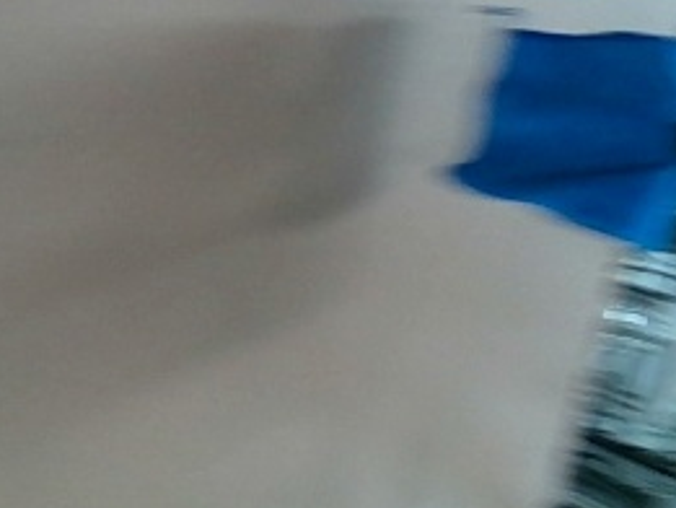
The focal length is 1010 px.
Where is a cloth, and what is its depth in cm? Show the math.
Location: (591, 112)
Edges: (558, 216), (620, 32)
Apparent size = √((620 - 558)² + (216 - 32)²) = 194 px
Physical size ≈ 11.8 cm
Distance from the camera = focal length × physical size / apparent size = 1010 × 11.8 / 194 = 61.4 cm
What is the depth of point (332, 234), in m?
0.77
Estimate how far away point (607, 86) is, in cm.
60.9
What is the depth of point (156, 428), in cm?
66.7
